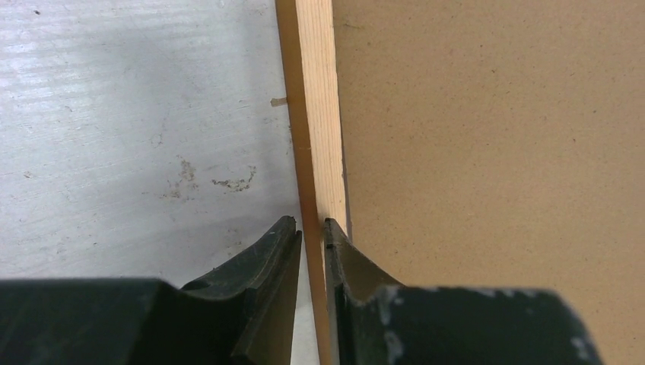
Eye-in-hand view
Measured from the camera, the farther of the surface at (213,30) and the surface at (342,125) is the surface at (342,125).
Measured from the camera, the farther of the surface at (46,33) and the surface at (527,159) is the surface at (527,159).
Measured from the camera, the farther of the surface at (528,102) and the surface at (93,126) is the surface at (528,102).
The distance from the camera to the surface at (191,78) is 12.6 cm.
